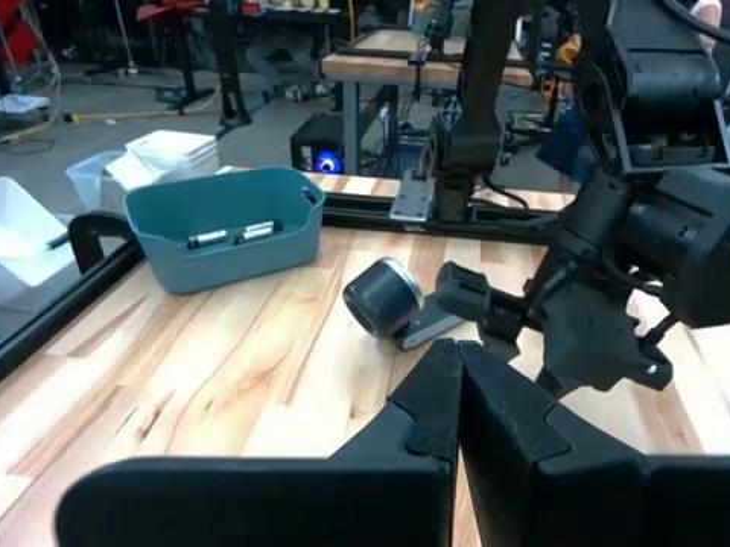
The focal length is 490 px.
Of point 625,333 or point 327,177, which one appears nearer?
point 625,333

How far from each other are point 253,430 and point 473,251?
36.7cm

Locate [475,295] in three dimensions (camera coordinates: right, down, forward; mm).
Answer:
(74, 15, 324)

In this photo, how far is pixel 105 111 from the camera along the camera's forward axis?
12.667 feet

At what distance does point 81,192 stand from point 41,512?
96.13 inches

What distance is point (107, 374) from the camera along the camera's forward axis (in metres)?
0.451

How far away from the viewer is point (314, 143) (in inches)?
84.67

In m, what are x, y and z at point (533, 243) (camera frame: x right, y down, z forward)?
(0.229, -0.040, 0.650)

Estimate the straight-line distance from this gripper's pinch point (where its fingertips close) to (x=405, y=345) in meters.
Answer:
0.361

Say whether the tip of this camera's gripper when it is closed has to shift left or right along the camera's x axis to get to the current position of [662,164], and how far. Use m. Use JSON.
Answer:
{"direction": "right", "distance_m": 0.149}

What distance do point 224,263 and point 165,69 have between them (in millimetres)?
4864

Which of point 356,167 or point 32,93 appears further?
point 32,93

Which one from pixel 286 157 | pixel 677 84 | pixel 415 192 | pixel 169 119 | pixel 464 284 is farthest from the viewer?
pixel 169 119

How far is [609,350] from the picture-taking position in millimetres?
274

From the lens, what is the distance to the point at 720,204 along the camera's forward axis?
0.228 meters

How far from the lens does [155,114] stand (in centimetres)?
383.0

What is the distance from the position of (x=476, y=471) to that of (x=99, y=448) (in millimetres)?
384

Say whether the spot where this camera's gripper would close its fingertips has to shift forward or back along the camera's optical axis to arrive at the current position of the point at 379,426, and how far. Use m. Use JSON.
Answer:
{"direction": "back", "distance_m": 0.041}

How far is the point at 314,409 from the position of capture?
0.412m

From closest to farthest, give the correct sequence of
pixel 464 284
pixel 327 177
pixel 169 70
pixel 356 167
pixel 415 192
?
pixel 464 284 → pixel 415 192 → pixel 327 177 → pixel 356 167 → pixel 169 70

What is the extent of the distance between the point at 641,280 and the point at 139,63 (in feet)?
17.389

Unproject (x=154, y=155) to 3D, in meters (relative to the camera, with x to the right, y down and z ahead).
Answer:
(-1.052, -0.594, 2.593)

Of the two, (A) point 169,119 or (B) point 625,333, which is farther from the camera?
(A) point 169,119

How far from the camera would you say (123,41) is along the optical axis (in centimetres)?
455.6

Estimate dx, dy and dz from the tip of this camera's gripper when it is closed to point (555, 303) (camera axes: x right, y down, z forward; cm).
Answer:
(10.2, -0.1, 19.9)

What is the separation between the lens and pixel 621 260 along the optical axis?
0.967ft

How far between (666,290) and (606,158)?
86mm
